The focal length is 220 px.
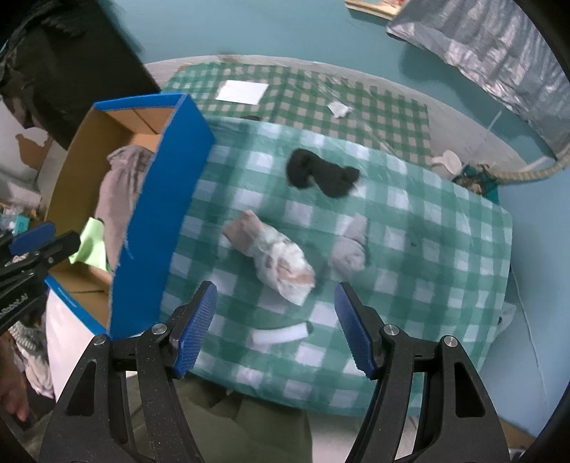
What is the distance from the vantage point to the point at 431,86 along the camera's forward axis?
0.54m

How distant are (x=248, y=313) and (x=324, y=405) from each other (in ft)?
0.59

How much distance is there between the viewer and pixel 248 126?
313 mm

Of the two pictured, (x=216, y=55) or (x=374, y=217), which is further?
(x=216, y=55)

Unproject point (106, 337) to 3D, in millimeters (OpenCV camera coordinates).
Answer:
(-68, 43, 61)

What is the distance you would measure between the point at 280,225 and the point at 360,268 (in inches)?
4.50

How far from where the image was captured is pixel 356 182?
259 mm

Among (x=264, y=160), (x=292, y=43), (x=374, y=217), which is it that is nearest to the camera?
(x=374, y=217)

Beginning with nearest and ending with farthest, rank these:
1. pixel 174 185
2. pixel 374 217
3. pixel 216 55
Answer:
pixel 174 185 → pixel 374 217 → pixel 216 55

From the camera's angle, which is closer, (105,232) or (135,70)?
(105,232)

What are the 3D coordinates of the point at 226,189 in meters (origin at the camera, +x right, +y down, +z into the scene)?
(-0.069, -0.058, 0.299)

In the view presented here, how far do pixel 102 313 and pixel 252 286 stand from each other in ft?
0.72

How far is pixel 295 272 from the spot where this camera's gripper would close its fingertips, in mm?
98

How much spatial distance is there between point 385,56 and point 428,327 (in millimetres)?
818

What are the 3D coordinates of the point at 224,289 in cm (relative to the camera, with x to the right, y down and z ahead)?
(-6.6, 7.8, 27.6)

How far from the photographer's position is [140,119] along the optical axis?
0.28 metres

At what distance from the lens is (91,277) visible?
29.5cm

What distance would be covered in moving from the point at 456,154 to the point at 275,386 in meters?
1.22

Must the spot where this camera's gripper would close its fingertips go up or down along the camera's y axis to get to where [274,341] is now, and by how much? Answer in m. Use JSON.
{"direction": "down", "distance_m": 0.107}

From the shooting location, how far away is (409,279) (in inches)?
10.09

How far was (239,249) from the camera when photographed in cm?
26.0

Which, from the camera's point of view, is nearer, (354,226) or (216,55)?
(354,226)

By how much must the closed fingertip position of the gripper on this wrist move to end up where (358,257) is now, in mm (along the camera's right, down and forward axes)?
(92, -6, 105)

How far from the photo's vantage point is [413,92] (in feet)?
2.01

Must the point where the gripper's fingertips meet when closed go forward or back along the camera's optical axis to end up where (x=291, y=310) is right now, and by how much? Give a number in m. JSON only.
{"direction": "forward", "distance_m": 0.136}

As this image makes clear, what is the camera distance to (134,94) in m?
0.84

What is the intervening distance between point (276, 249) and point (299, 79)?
75.0 centimetres
